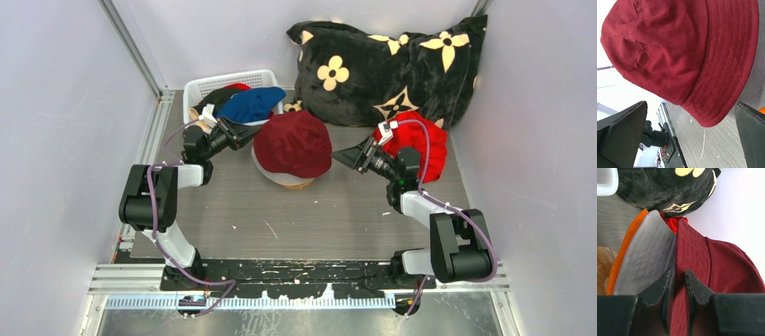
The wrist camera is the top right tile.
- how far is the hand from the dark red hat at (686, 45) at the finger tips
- 3 in
